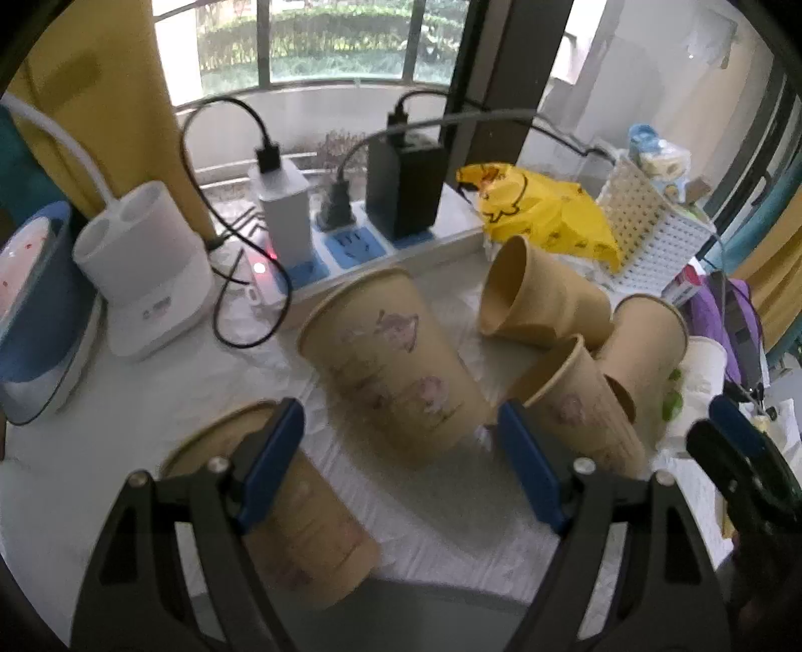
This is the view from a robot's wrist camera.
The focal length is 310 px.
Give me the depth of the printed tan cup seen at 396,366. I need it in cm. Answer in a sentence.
Along the camera's viewing axis, the printed tan cup seen at 396,366 is 12.7 centimeters out.
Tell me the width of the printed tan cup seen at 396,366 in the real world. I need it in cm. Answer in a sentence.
The breadth of the printed tan cup seen at 396,366 is about 5.7 centimeters.
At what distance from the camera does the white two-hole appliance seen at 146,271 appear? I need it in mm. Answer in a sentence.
The z-distance from the camera to the white two-hole appliance seen at 146,271 is 162 millimeters.
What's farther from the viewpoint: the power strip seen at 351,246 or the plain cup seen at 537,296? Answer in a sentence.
Measured from the camera, the farther of the power strip seen at 351,246 and the plain cup seen at 537,296 is the power strip.
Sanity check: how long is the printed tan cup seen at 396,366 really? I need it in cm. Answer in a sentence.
The real-world length of the printed tan cup seen at 396,366 comes to approximately 8.3 centimeters.
